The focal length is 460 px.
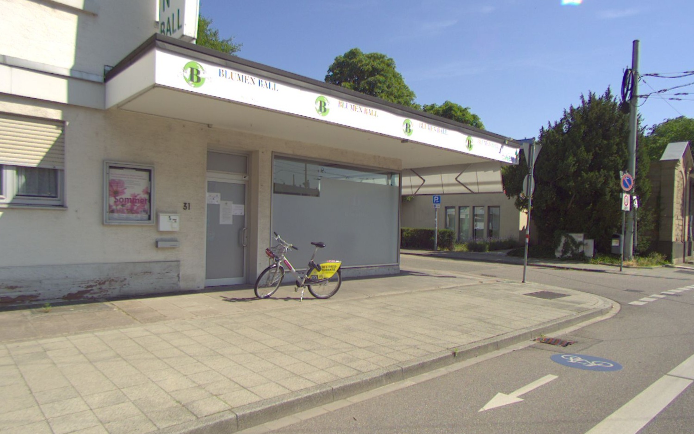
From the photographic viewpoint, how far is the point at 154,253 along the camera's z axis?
7901 mm

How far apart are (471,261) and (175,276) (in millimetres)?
14253

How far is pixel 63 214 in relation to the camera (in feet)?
22.4

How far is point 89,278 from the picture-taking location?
23.3ft

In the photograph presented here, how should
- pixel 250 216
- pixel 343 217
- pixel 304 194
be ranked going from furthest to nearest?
pixel 343 217 > pixel 304 194 > pixel 250 216

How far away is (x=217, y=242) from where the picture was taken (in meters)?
9.05

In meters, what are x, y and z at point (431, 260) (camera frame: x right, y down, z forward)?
(3.35, 1.70, 18.67)

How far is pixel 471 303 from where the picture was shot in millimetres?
8767

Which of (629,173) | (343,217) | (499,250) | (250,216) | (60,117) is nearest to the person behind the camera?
(60,117)

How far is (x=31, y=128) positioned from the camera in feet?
21.6

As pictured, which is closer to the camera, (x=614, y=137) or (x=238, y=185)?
(x=238, y=185)

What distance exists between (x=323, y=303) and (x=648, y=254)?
19.6 meters

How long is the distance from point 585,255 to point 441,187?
9.63 meters

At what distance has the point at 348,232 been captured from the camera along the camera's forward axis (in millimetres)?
11312

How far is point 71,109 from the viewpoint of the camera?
6974mm

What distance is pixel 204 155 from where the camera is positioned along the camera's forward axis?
29.1 feet

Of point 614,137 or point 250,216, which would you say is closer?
point 250,216

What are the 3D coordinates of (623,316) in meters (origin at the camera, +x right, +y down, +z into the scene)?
(4.94, 1.72, 8.59)

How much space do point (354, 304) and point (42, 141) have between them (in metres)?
5.54

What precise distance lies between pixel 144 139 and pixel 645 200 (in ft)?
67.3

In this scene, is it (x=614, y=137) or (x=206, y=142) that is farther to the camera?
(x=614, y=137)

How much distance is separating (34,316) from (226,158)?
4.48 m

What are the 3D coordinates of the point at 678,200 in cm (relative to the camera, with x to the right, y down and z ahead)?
(1428, -67, 2107)
